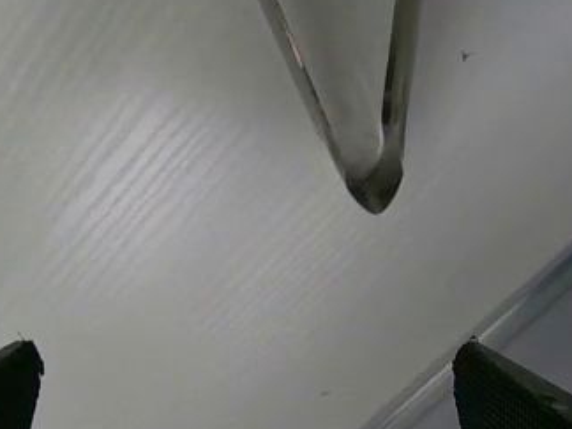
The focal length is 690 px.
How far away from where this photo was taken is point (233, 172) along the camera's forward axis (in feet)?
0.793

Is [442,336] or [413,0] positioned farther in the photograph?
[442,336]

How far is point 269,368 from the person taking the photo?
28.1cm

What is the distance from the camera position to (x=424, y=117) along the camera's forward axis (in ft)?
0.790

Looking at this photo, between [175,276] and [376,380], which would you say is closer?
[175,276]

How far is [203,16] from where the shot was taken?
0.717ft

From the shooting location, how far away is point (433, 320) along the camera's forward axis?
0.914ft

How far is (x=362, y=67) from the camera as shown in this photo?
0.231m

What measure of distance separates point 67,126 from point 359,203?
4.03 inches

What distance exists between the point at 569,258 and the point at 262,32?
153mm

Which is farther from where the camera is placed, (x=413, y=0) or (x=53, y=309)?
(x=53, y=309)

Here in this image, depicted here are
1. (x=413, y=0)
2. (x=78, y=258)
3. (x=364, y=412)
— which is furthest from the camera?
(x=364, y=412)

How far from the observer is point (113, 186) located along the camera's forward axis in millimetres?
239

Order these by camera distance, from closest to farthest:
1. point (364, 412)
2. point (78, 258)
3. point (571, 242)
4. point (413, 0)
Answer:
point (413, 0) < point (78, 258) < point (571, 242) < point (364, 412)

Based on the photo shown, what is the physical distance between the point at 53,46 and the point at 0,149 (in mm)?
40

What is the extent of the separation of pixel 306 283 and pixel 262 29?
9.6cm

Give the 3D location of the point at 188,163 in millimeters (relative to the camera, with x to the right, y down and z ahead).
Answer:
(-34, -17, 238)

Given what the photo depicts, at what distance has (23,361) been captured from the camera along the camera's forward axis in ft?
0.460

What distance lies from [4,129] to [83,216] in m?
0.039

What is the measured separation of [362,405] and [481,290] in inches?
2.80

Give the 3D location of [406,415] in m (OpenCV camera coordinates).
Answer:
(0.055, 0.092, 0.312)

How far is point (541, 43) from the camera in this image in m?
0.234

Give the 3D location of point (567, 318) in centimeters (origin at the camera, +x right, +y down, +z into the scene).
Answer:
(12.0, 4.5, 29.7)
